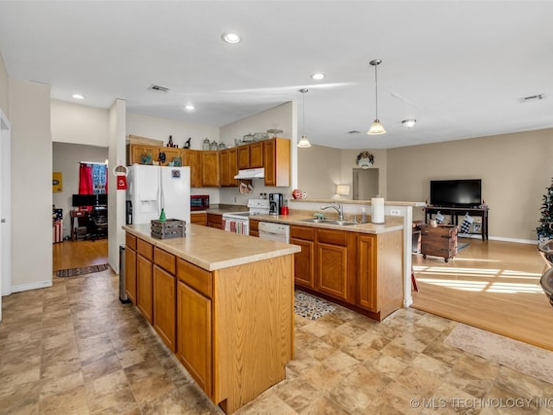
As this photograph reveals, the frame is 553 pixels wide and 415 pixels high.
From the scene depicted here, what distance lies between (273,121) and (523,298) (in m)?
4.10

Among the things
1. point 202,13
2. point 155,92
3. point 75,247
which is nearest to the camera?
point 202,13

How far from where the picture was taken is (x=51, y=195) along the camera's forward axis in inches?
147

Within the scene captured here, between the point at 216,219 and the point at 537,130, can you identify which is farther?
the point at 537,130

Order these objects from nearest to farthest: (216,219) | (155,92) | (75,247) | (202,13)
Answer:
(202,13), (155,92), (216,219), (75,247)

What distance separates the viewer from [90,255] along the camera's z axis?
5.54 m

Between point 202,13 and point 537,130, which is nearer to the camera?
point 202,13

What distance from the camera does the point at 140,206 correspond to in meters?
4.25

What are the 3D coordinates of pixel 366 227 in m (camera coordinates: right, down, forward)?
(0.87, 0.20, 2.70)

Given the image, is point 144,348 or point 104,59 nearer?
point 144,348

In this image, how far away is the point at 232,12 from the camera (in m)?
2.21

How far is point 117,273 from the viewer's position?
4.24 meters

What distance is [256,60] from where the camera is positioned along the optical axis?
9.81 ft

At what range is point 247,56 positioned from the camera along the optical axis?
9.55 ft

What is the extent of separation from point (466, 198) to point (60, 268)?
897 cm

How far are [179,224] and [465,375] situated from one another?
2.37m

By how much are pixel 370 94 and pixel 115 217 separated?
4.35 m

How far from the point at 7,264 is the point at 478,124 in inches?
329

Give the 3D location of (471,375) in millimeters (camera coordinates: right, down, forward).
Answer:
(1332, 1147, 1901)

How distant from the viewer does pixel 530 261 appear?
488 centimetres

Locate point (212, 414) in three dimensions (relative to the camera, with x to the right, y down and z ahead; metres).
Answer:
(-0.36, 1.17, 1.58)

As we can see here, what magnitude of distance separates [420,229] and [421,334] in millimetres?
3046

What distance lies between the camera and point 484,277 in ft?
13.2
